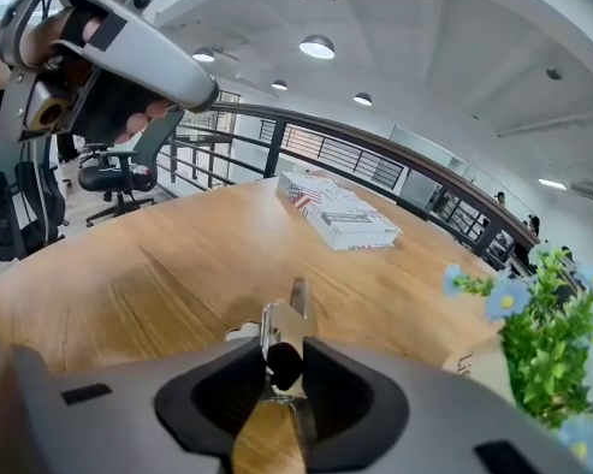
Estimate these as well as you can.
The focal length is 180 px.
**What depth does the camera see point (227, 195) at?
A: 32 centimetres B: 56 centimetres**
A

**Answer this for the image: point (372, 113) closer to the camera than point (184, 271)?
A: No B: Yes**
A

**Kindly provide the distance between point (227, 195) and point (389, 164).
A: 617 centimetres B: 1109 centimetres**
A

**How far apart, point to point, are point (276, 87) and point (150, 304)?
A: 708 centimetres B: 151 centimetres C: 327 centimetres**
A

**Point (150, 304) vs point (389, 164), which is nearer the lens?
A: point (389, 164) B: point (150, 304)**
B

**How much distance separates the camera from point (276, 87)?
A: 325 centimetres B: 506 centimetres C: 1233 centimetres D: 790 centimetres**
B

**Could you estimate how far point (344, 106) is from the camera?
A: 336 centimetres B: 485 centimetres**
B

